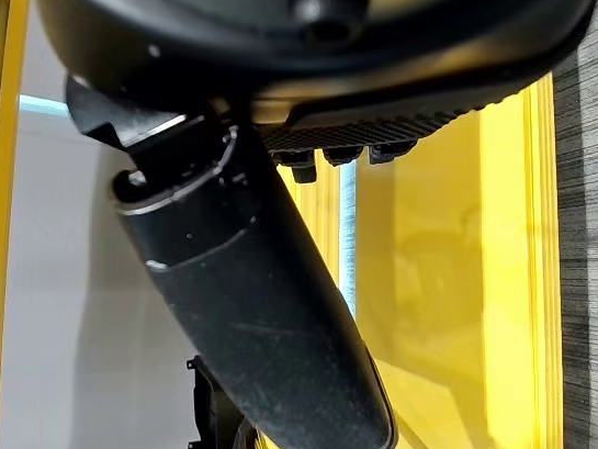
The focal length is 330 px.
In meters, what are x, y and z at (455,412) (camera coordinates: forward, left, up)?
(0.600, -0.289, -0.346)

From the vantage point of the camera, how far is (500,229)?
541mm

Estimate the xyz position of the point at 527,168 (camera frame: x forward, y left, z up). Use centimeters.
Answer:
(51.0, -34.9, 8.6)

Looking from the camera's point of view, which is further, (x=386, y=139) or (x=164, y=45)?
(x=386, y=139)

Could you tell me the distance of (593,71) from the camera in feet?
2.045

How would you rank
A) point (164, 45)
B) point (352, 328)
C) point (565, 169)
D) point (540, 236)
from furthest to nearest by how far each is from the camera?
point (565, 169)
point (540, 236)
point (352, 328)
point (164, 45)

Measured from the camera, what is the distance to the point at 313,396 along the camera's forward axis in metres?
0.085

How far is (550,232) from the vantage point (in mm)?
499

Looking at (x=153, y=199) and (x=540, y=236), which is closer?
(x=153, y=199)

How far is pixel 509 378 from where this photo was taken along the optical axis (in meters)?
0.513

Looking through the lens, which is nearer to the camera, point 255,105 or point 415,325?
point 255,105

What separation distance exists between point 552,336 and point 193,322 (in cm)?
58.7

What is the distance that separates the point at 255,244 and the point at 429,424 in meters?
0.757

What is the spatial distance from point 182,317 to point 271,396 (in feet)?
0.103

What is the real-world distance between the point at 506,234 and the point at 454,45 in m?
0.569

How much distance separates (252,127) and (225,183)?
0.044ft

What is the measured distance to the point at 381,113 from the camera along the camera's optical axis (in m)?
0.074

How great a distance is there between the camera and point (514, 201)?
0.524m

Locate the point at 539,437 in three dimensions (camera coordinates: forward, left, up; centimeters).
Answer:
(46.8, -34.9, -31.0)

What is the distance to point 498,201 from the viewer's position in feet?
1.795

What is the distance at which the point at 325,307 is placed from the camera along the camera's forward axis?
8.0 centimetres

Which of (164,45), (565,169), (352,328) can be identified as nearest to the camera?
(164,45)

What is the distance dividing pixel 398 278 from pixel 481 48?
739 millimetres
